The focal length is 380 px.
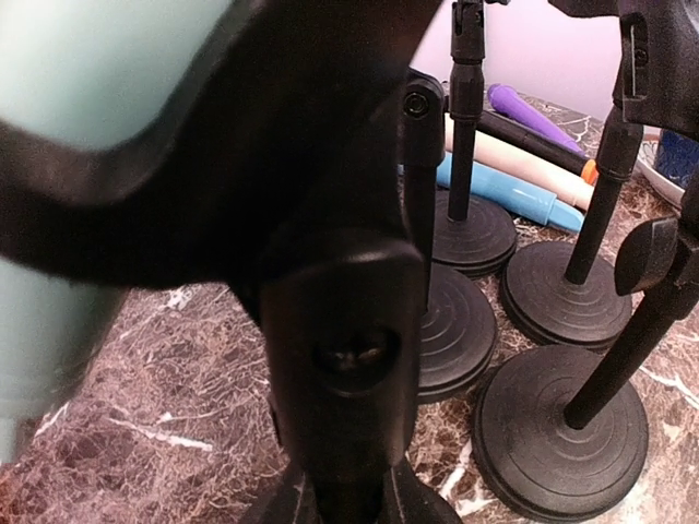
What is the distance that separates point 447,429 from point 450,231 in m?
0.16

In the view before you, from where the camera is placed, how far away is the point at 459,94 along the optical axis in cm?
22.9

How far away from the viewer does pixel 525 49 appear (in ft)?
2.11

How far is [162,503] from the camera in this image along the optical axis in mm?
168

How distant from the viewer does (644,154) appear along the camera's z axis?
1.260 ft

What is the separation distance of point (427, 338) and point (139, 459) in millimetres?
195

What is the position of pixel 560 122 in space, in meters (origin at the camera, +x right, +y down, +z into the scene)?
(0.364, -0.233, 0.516)

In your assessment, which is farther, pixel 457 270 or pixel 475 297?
pixel 457 270

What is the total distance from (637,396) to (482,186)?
234mm

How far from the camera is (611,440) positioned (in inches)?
5.84

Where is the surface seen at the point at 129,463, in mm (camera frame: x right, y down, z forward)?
(-132, 125, 186)

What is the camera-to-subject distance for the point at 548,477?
0.473ft

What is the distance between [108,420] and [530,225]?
15.08 inches

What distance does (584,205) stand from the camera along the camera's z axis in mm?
319

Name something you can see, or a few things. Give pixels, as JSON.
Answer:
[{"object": "microphone", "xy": [98, 66]}]

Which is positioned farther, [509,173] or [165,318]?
[509,173]

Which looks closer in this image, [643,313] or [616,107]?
[643,313]

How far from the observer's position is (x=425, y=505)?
0.198 feet
